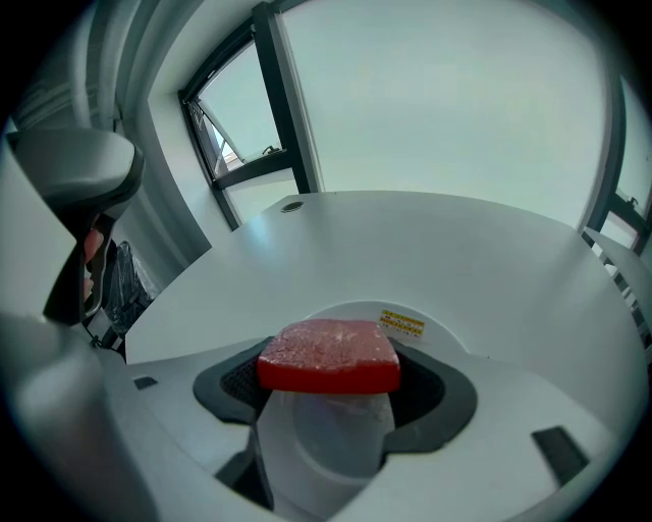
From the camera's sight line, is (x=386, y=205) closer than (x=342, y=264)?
No

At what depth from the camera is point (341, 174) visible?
0.72m

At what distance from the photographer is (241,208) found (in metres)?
1.18

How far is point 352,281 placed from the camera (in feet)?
0.54

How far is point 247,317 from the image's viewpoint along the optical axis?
0.15 m

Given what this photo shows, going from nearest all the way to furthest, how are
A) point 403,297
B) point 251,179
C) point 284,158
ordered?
point 403,297 → point 284,158 → point 251,179

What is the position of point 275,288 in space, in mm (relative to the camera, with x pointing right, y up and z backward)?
(-62, -32, -179)

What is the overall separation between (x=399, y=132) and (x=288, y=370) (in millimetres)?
786

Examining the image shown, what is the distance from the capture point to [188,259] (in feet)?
4.61

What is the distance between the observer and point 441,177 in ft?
1.74

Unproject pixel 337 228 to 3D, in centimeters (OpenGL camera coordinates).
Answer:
(1.8, 5.5, -25.7)

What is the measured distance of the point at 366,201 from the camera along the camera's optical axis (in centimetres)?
33.3

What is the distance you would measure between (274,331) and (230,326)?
0.185 feet

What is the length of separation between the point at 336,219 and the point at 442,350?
0.25 meters

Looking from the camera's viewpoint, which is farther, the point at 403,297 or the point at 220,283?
the point at 220,283

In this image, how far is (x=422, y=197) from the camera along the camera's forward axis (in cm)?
30.5

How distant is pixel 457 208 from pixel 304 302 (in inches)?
13.13

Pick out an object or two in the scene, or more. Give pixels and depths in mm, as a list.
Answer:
- white plate [440, 333]: 93 mm
